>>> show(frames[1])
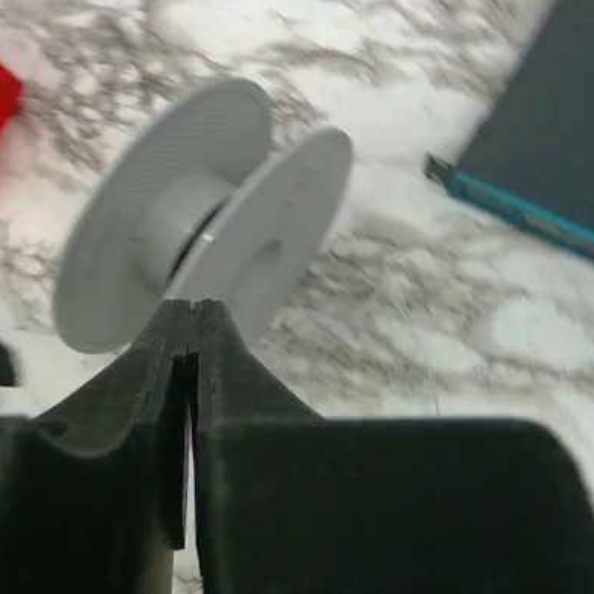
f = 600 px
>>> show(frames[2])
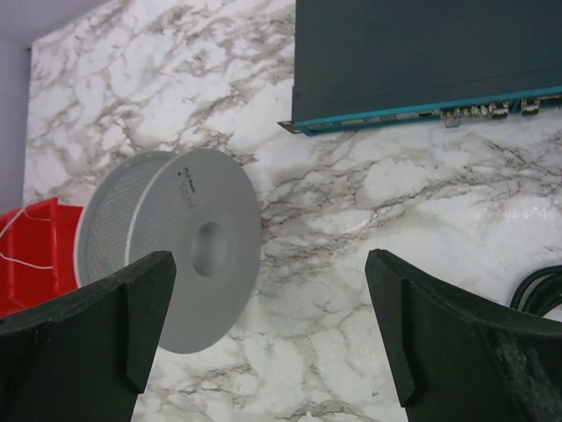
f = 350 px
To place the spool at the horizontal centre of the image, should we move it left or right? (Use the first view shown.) right
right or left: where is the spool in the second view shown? left
